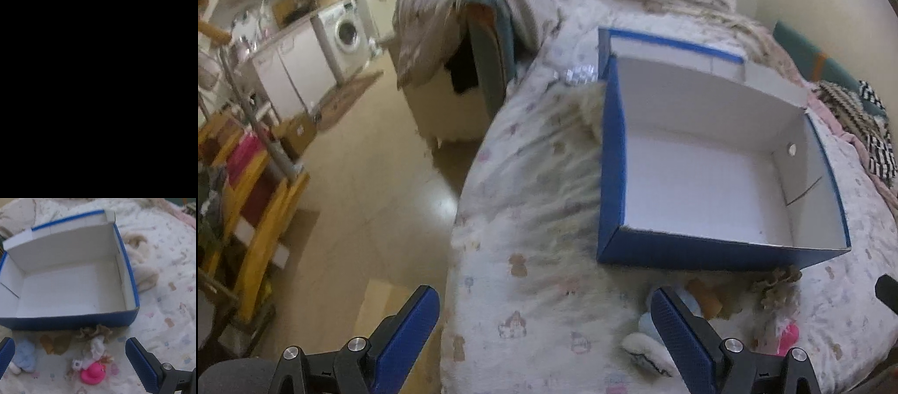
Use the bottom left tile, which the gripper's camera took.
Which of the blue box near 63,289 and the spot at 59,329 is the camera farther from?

It's the blue box near 63,289.

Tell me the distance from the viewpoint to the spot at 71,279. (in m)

0.383 m, roughly.

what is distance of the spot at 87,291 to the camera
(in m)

Around 0.357 m.

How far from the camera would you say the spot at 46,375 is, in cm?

Looks like 23.9 cm.

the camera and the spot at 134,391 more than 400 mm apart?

no

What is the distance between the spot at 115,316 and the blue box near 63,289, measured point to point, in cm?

20.3 cm

